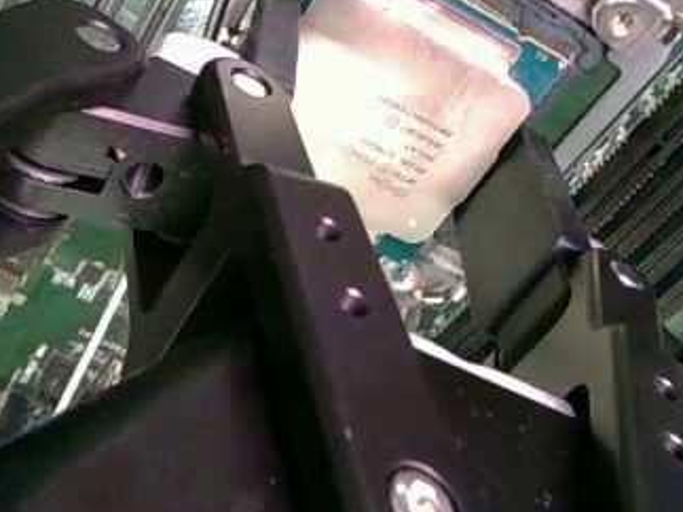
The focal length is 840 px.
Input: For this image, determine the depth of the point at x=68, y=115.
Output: The camera is 95 millimetres from the point at x=68, y=115.
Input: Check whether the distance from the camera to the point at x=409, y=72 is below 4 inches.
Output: no
